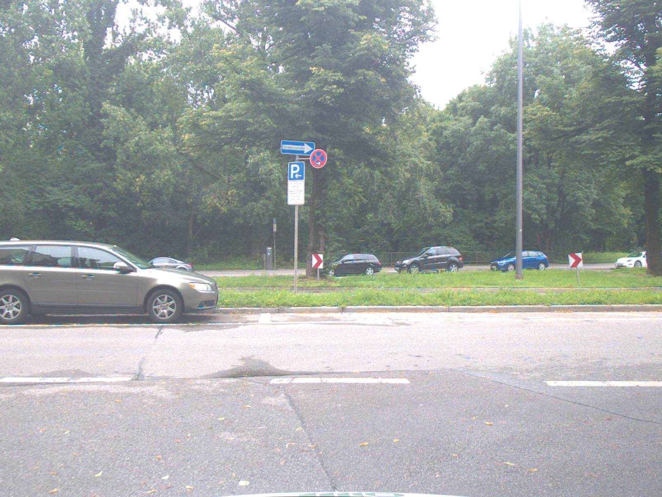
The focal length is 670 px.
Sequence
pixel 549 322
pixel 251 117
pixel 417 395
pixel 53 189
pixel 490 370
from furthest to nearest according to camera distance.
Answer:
1. pixel 53 189
2. pixel 251 117
3. pixel 549 322
4. pixel 490 370
5. pixel 417 395

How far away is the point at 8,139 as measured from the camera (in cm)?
4222

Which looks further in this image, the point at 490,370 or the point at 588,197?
the point at 588,197

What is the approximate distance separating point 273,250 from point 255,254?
176 cm

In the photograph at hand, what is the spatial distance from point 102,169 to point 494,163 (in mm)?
34483

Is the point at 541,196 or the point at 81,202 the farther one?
the point at 541,196

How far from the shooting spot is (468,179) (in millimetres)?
58124

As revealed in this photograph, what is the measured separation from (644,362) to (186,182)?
4079cm

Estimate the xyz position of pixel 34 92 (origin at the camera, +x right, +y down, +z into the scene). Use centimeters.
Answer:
(-1916, -959, 4271)

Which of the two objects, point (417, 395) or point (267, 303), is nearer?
point (417, 395)

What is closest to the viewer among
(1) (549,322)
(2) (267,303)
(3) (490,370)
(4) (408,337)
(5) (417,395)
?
(5) (417,395)

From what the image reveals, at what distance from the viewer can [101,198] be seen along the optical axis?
4848 cm

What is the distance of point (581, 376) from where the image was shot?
8152 mm

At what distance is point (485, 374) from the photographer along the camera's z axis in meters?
8.02

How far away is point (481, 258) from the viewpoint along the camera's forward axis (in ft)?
190

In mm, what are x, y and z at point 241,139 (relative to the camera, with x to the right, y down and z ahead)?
(-3514, -4043, 25967)

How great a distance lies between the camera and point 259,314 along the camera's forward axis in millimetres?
14556

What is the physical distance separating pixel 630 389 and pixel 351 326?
6.02m

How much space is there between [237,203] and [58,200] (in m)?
12.8

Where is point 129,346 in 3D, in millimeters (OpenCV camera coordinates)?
(-3133, 1444, 10325)

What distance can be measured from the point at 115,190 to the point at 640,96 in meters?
35.4

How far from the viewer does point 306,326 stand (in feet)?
41.8

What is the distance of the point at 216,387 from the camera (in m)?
7.23
